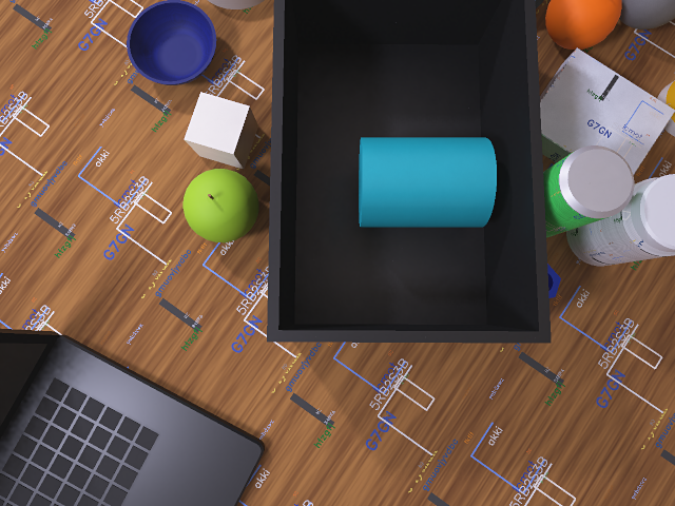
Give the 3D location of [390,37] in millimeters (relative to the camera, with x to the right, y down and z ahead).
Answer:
(53, -215, 464)

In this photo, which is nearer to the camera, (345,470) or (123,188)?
(345,470)

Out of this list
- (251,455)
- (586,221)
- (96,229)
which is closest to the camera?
(586,221)

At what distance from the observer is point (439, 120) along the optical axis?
467 millimetres

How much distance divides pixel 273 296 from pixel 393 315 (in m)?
0.15

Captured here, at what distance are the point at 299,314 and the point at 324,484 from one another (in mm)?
158

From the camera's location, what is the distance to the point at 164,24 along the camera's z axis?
472 millimetres

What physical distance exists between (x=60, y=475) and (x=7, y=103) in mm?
368

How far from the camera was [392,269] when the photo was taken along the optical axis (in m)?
0.45

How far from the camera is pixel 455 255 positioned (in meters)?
0.45

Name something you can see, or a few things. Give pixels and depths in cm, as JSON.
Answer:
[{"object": "block", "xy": [222, 130], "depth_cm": 42.2}, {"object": "bowl", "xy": [171, 42], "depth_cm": 47.7}, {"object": "can", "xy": [585, 189], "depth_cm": 32.5}, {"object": "mug", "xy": [426, 181], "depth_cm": 36.5}]

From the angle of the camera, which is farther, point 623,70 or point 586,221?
point 623,70

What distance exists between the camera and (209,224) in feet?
1.32

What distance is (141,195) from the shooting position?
463mm

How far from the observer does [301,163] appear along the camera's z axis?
46.3 cm

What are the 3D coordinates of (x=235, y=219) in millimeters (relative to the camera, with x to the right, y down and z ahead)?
(-89, -29, 406)

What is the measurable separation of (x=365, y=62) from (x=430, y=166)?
172 millimetres

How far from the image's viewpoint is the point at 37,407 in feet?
1.41
